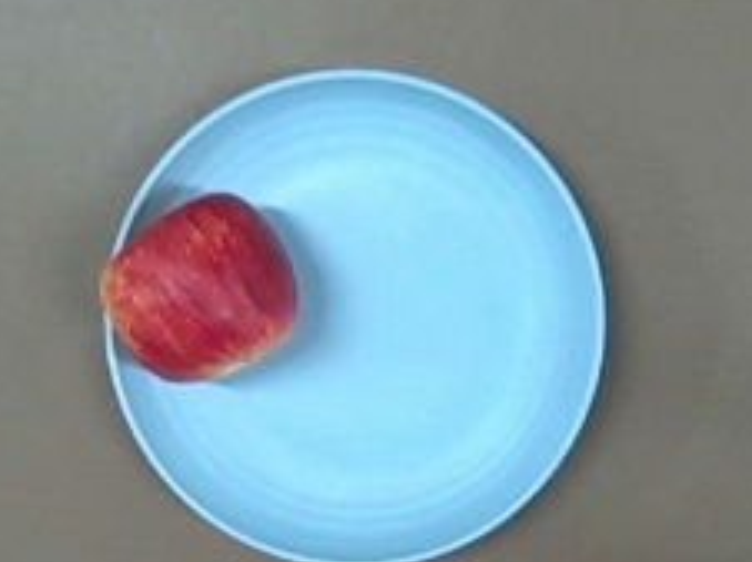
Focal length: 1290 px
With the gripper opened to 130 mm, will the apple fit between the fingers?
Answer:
Yes
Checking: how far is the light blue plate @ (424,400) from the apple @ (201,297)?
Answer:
111 mm
